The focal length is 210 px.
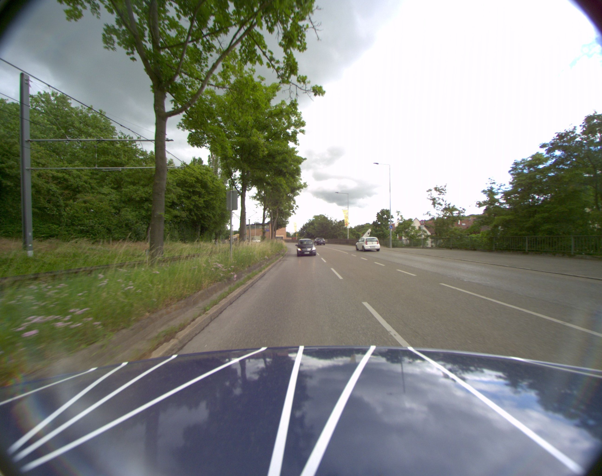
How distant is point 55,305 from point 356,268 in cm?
1049

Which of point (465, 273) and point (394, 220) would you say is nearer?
point (465, 273)

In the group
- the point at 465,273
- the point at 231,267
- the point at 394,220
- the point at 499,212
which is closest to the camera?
the point at 231,267

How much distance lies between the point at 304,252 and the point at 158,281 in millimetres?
14534

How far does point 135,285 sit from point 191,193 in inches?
1339

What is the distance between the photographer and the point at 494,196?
17.5 metres

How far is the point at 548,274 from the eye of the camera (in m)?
7.86

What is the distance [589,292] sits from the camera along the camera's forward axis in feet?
18.8

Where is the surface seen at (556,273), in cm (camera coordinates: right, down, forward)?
(956, 126, 793)

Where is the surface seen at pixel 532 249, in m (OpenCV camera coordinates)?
(15.20, 0.62, 13.93)

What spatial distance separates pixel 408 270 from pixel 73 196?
29.3m

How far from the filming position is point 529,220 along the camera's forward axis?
48.0 ft

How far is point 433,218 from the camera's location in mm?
28416

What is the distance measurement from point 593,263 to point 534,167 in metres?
7.99

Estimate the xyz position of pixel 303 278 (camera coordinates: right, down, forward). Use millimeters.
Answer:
(45, 1624, 9043)

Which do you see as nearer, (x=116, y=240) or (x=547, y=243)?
(x=547, y=243)

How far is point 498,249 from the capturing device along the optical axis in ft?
52.8

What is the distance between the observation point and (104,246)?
18.3m

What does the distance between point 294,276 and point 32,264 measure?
14304mm

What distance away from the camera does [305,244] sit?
19.9m

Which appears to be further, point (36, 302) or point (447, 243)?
point (447, 243)

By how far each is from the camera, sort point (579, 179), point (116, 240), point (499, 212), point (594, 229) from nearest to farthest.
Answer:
point (594, 229), point (579, 179), point (499, 212), point (116, 240)

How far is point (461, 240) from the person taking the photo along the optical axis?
22178mm
